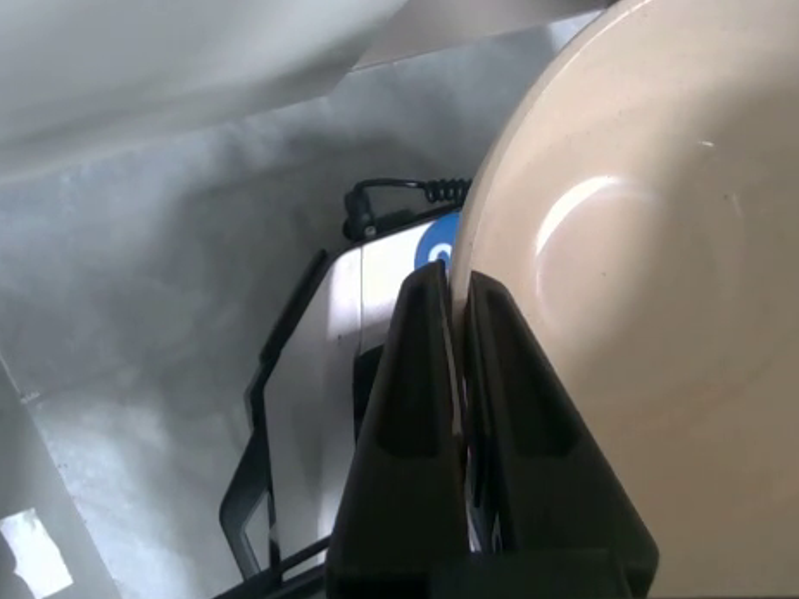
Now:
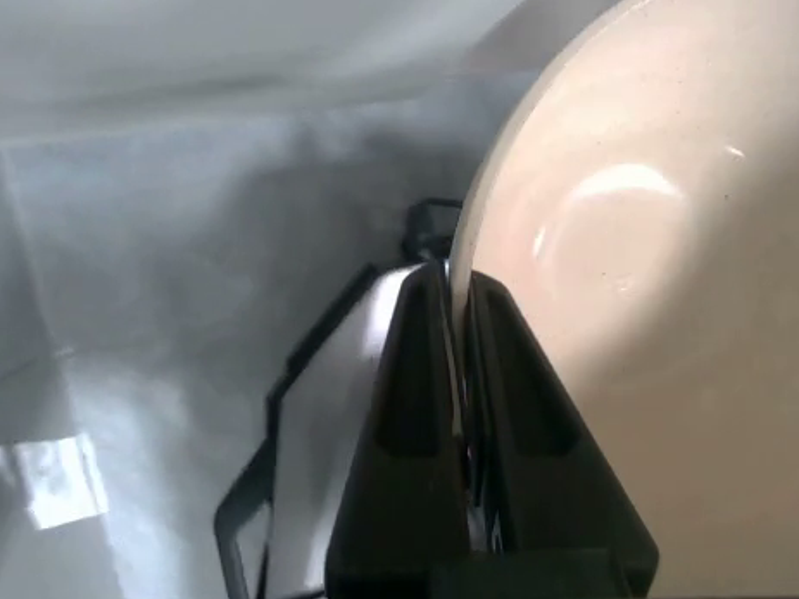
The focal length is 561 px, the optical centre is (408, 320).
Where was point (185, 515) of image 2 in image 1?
[183, 533]
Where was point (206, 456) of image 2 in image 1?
[192, 473]
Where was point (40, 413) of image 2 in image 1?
[18, 463]
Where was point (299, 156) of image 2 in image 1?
[230, 169]
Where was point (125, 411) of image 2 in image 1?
[102, 445]
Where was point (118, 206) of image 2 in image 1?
[57, 245]
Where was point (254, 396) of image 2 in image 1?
[229, 406]
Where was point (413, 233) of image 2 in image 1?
[354, 216]
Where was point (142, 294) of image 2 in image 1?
[98, 327]
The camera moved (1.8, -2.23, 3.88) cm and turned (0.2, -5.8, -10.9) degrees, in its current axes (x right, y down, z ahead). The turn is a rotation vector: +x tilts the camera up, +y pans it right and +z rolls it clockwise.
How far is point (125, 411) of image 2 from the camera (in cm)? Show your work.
In image 1: (102, 445)
Lens distortion: small
Corrected for the turn = (102, 445) rotated by (-0.2, 5.8, 10.9) degrees = (155, 389)
Parallax in x = 155 - 125 = 30 px
Pixels from centre = 155 - 408 = -253 px
Depth = (focal length * move right - pixels from centre * move ahead) / parallax = (561 * 1.8 - (-253) * 3.88) / 30 = (1009.8 - (-981.64)) / 30 = 1991.44 / 30 = 66.4 cm
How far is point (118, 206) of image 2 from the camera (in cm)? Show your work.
In image 1: (57, 245)
Lens distortion: small
Corrected for the turn = (57, 245) rotated by (-0.2, 5.8, 10.9) degrees = (150, 195)
Parallax in x = 150 - 118 = 32 px
Pixels from centre = 150 - 408 = -258 px
Depth = (focal length * move right - pixels from centre * move ahead) / parallax = (561 * 1.8 - (-258) * 3.88) / 32 = (1009.8 - (-1001.04)) / 32 = 2010.84 / 32 = 62.8 cm
